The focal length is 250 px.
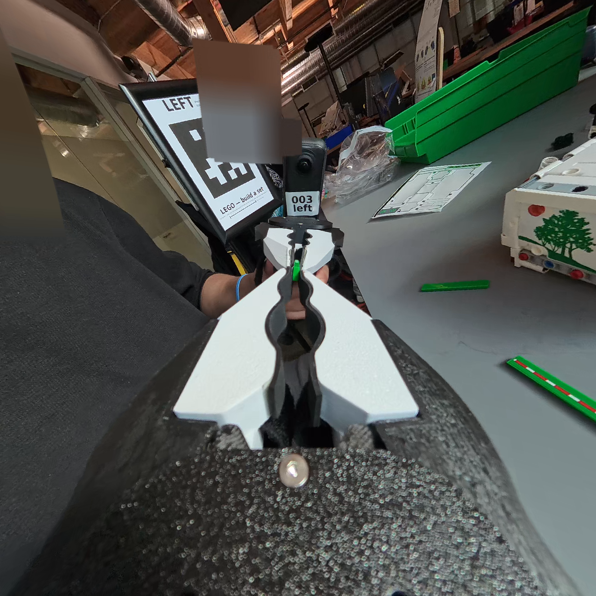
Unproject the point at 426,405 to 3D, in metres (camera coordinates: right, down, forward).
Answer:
(0.034, 0.028, 0.066)

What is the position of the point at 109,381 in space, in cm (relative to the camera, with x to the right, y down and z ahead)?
(-16.2, 7.2, 21.5)

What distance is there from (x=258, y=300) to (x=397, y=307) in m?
0.160

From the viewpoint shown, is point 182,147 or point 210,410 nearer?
point 210,410

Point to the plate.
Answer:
(295, 268)

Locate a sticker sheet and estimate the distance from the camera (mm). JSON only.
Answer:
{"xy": [429, 190], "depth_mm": 391}

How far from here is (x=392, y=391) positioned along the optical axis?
0.226 ft

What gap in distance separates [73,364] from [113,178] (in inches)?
106.92

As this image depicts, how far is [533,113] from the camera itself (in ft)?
1.479

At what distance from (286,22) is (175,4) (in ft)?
10.005

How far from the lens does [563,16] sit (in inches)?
99.61

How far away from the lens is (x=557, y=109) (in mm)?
408

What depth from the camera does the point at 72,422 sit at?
0.594 ft

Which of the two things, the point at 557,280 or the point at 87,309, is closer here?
the point at 557,280

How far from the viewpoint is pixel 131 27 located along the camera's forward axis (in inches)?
116.17

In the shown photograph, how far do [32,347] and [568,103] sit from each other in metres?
0.762

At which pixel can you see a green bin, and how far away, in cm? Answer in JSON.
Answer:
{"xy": [483, 96], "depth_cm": 45.3}

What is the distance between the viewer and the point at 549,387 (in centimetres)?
12.0

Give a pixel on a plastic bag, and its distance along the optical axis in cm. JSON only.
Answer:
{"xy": [361, 161], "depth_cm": 62.5}

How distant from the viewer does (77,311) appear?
0.743 feet

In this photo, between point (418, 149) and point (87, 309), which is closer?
point (87, 309)
